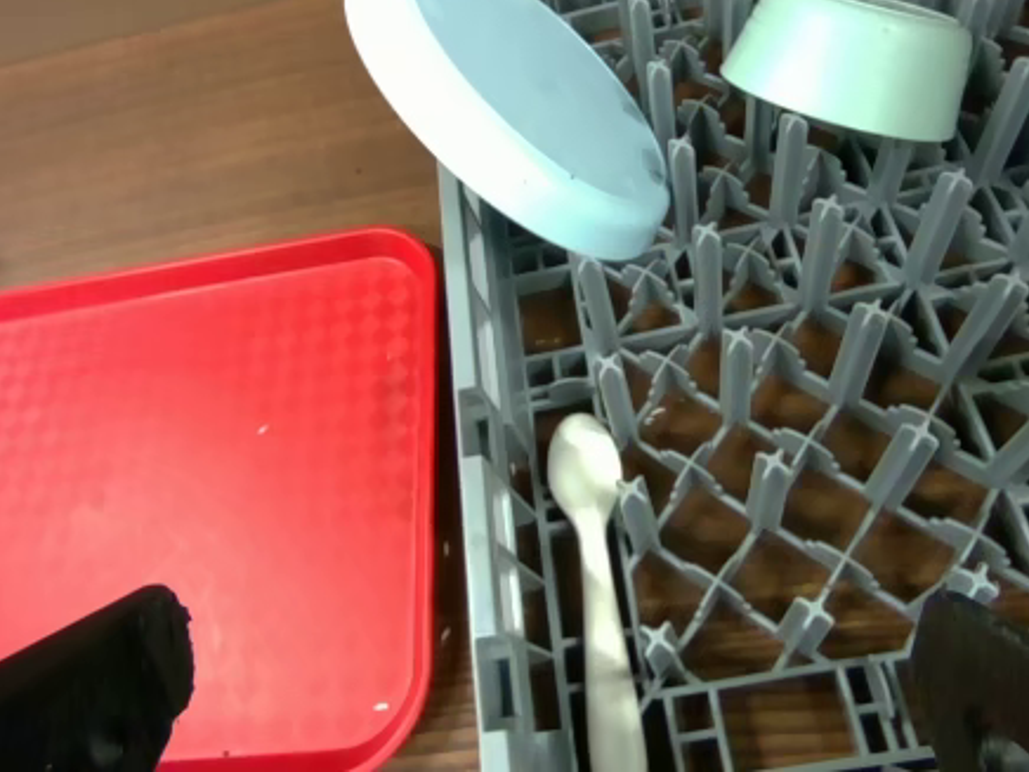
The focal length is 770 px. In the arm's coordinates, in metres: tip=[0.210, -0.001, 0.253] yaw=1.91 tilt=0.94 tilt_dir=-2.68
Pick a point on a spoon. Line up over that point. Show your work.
Spoon: pixel (581, 454)
Going straight down, the gripper lands at: (656, 723)
Gap right in the picture ≈ -0.026 m
Gap up in the picture ≈ 0.110 m
Picture right, in the arm's axes = (cos(yaw), sin(yaw)) = (cos(1.91), sin(1.91)) = (-0.333, 0.943)
Picture up, in the arm's axes = (-sin(yaw), cos(yaw)) = (-0.943, -0.333)
Move = gap right · picture right + gap up · picture up = -0.026 · (-0.333, 0.943) + 0.110 · (-0.943, -0.333) = (-0.095, -0.061) m
New position = tip + move = (0.210, -0.001) + (-0.095, -0.061) = (0.115, -0.062) m
Length of the move = √((-0.095)² + (-0.061)²) = 0.113 m
Lined up already (within 0.02 m)? 0.113 ≥ 0.02, so no
